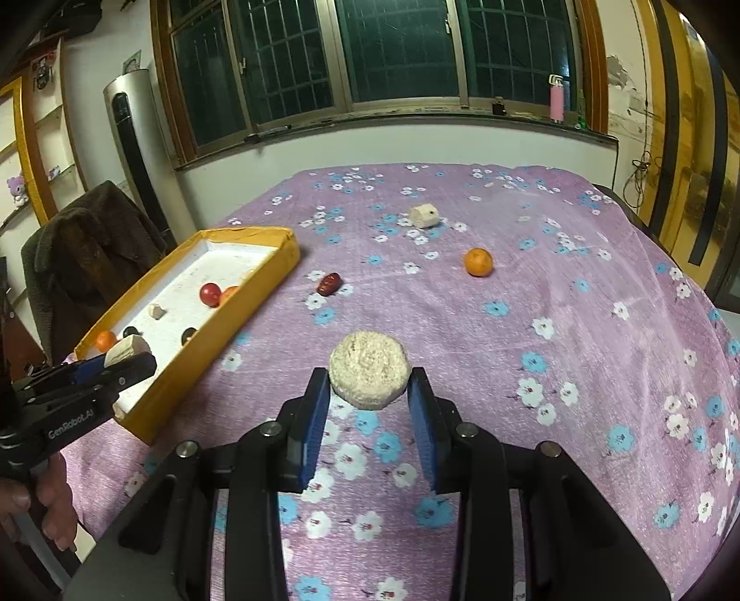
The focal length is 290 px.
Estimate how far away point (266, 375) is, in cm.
22.8
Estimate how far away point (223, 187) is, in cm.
161.2
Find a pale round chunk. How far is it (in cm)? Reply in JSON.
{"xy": [368, 366], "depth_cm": 11.5}
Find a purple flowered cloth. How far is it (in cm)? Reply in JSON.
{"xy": [587, 345], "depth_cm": 19.4}
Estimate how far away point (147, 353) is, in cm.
16.2
